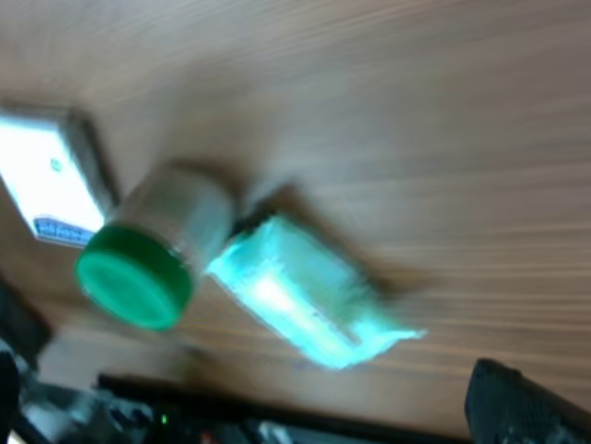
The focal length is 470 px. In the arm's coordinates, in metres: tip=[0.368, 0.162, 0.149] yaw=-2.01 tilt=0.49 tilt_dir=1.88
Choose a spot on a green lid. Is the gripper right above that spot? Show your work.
Green lid: at (133, 274)
Where the gripper would land: (378, 54)
Error right in the picture ≈ -0.091 m
Error up in the picture ≈ -0.098 m
Picture right, in the arm's axes = (cos(yaw), sin(yaw)) = (cos(-2.01), sin(-2.01)) = (-0.425, -0.905)
Picture up, in the arm's axes = (-sin(yaw), cos(yaw)) = (0.905, -0.425)
Move = error right * picture right + error up * picture up = -0.091 * (-0.425, -0.905) + (-0.098) * (0.905, -0.425) = (-0.050, 0.124) m
Goal = tip + move = (0.368, 0.162) + (-0.050, 0.124) = (0.318, 0.286) m
Length of the move = sqrt((-0.050)^2 + 0.124^2) = 0.134 m
Lined up (within 0.02 m)? 0.134 >= 0.02, so no
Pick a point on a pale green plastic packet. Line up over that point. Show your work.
Pale green plastic packet: at (301, 289)
Where the gripper would land: (378, 54)
Error right in the picture ≈ -0.013 m
Error up in the picture ≈ -0.134 m
Picture right, in the arm's axes = (cos(yaw), sin(yaw)) = (cos(-2.01), sin(-2.01)) = (-0.425, -0.905)
Picture up, in the arm's axes = (-sin(yaw), cos(yaw)) = (0.905, -0.425)
Move = error right * picture right + error up * picture up = -0.013 * (-0.425, -0.905) + (-0.134) * (0.905, -0.425) = (-0.116, 0.069) m
Goal = tip + move = (0.368, 0.162) + (-0.116, 0.069) = (0.252, 0.231) m
Length of the move = sqrt((-0.116)^2 + 0.069^2) = 0.135 m
Lined up before the move (within 0.02 m)? 0.135 >= 0.02, so no
